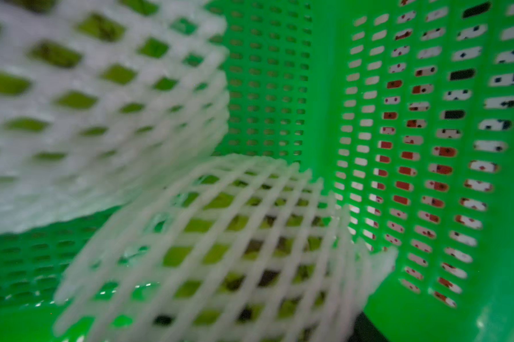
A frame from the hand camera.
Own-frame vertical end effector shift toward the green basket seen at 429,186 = up
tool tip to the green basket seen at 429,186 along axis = 1.5 centimeters
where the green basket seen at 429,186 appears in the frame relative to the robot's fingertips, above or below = above
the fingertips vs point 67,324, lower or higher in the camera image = higher
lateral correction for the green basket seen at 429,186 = right by 8.4 centimeters
